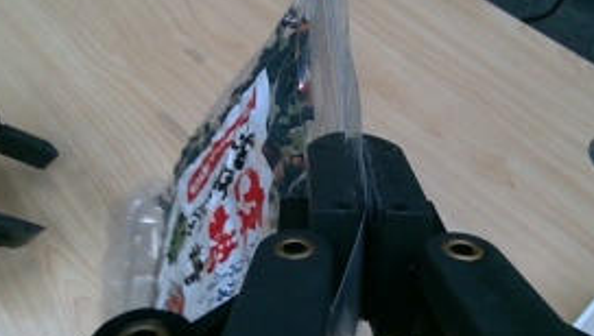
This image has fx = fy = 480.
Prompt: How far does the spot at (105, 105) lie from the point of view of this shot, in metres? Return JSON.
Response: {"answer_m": 0.394}

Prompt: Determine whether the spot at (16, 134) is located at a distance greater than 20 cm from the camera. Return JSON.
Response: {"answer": true}

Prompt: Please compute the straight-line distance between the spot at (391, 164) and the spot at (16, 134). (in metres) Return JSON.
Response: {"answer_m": 0.311}

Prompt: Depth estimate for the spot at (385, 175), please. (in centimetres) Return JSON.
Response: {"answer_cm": 9.1}

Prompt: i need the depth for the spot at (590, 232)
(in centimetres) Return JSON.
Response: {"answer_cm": 33.5}

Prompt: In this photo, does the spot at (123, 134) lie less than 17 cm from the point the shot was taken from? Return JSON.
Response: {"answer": false}

